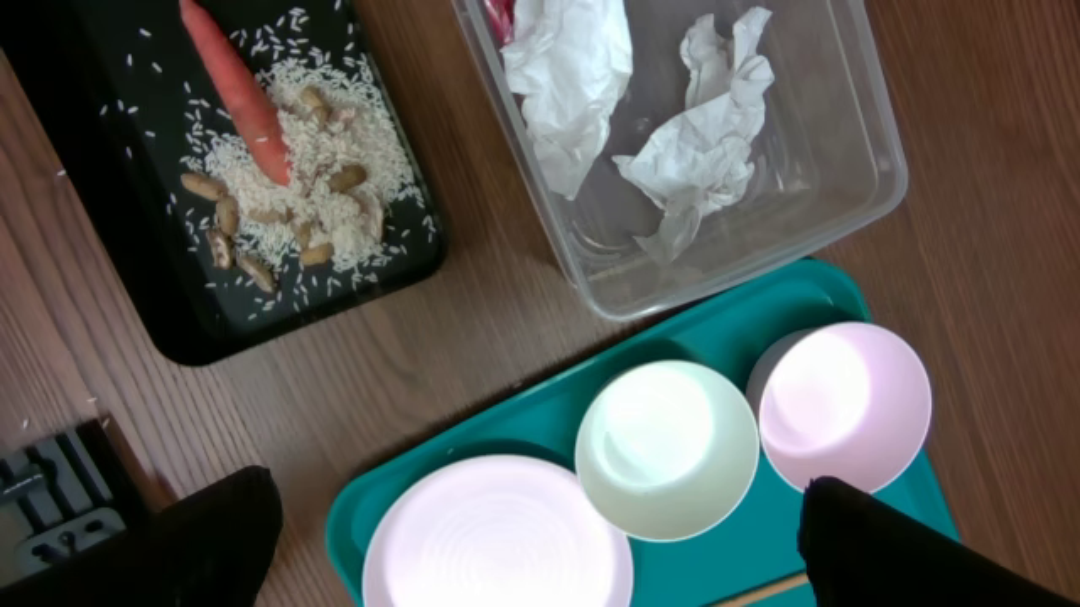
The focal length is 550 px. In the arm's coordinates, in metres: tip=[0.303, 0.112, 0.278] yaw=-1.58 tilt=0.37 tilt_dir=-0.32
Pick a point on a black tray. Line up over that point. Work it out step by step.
Black tray: at (70, 39)
Where the gripper would land: (490, 309)
Gap right in the image ≈ -0.254 m
Gap up in the image ≈ 0.165 m
Image right, in the arm's axes = (cos(yaw), sin(yaw)) = (cos(-1.58), sin(-1.58)) = (-0.009, -1.000)
Image up, in the arm's axes = (-sin(yaw), cos(yaw)) = (1.000, -0.009)
Move = gap right · image right + gap up · image up = -0.254 · (-0.009, -1.000) + 0.165 · (1.000, -0.009) = (0.167, 0.253) m
Goal = tip + move = (0.303, 0.112) + (0.167, 0.253) = (0.470, 0.365) m
Length of the move = √(0.167² + 0.253²) = 0.303 m
Lined up before moving (within 0.02 m)? 0.303 ≥ 0.02, so no
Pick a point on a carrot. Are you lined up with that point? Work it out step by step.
Carrot: at (245, 100)
Where the gripper would land: (490, 309)
Gap right in the image ≈ -0.145 m
Gap up in the image ≈ 0.128 m
Image right, in the arm's axes = (cos(yaw), sin(yaw)) = (cos(-1.58), sin(-1.58)) = (-0.009, -1.000)
Image up, in the arm's axes = (-sin(yaw), cos(yaw)) = (1.000, -0.009)
Move = gap right · image right + gap up · image up = -0.145 · (-0.009, -1.000) + 0.128 · (1.000, -0.009) = (0.129, 0.144) m
Goal = tip + move = (0.303, 0.112) + (0.129, 0.144) = (0.432, 0.256) m
Length of the move = √(0.129² + 0.144²) = 0.193 m
Lined up (within 0.02 m)? 0.193 ≥ 0.02, so no
